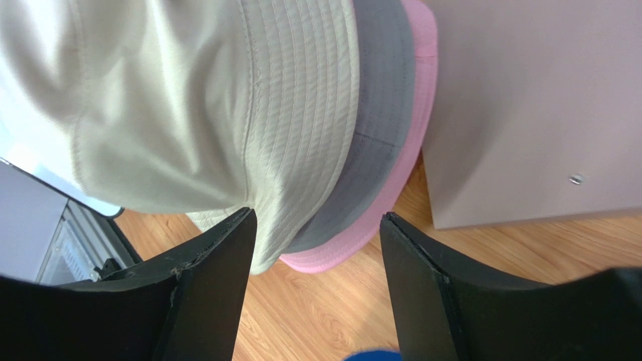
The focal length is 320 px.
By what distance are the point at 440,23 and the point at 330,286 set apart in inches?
11.89

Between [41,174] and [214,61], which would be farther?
[41,174]

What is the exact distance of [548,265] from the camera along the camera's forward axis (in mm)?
266

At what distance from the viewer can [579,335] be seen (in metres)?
0.04

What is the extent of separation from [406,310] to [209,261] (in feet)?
0.21

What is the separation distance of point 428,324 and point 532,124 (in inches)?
10.01

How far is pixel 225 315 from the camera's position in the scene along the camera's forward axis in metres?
0.11

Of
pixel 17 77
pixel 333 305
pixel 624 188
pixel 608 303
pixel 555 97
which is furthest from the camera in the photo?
pixel 333 305

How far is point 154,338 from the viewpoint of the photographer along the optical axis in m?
0.06

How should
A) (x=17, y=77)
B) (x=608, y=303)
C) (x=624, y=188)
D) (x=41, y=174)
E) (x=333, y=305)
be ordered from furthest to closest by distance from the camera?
1. (x=41, y=174)
2. (x=333, y=305)
3. (x=624, y=188)
4. (x=17, y=77)
5. (x=608, y=303)

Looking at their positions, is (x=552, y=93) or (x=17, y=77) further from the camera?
(x=552, y=93)

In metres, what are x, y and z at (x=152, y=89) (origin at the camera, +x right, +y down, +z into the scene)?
(-0.081, -0.044, 0.158)

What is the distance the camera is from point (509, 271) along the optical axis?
11.05 inches

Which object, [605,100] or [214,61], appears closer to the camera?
[214,61]

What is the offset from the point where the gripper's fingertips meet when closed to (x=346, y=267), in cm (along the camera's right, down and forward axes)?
(3.3, 8.1, 20.8)

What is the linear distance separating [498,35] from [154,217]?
539 millimetres

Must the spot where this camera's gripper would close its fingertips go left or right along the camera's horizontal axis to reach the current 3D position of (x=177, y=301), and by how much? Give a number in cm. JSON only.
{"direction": "left", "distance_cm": 3.1}

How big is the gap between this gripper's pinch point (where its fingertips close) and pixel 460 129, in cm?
20.9

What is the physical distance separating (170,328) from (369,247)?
295 mm

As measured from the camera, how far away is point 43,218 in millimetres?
679

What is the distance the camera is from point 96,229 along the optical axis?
627mm

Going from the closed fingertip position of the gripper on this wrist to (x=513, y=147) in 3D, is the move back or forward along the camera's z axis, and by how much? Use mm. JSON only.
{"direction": "forward", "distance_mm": 123}

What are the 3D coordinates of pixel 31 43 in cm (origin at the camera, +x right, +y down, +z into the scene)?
(-12.8, -6.1, 14.3)

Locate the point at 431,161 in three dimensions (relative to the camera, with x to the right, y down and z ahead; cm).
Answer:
(10.9, -1.7, 30.8)

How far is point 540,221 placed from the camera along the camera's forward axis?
272mm

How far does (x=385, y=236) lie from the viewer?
0.436ft

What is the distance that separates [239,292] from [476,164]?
0.796 feet
